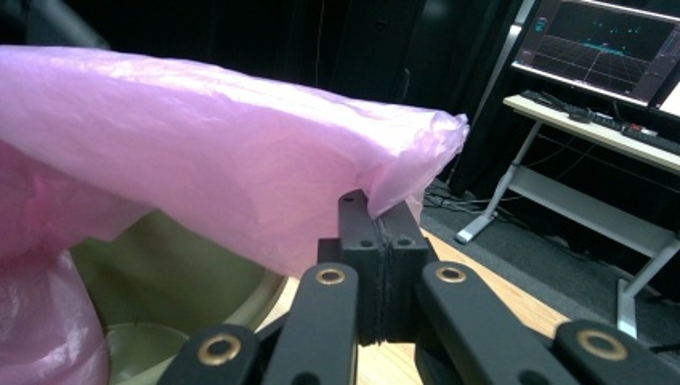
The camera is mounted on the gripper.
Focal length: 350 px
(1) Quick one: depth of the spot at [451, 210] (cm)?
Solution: 208.7 centimeters
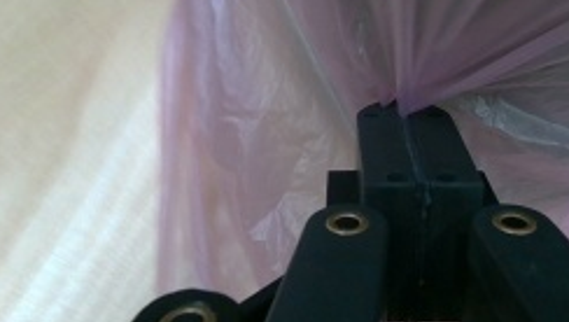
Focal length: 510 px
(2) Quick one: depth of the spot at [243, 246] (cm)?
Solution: 15.2 centimeters
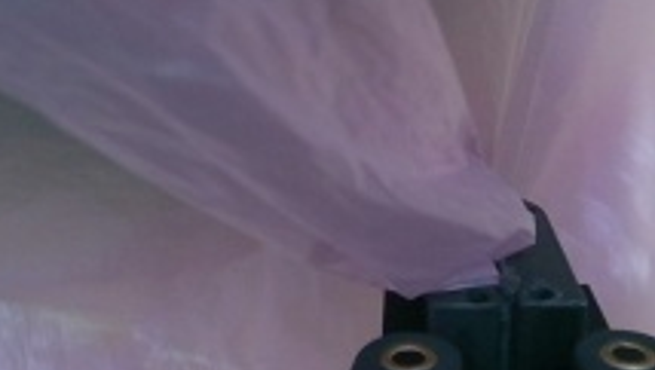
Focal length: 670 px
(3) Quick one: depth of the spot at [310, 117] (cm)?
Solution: 16.4 centimeters
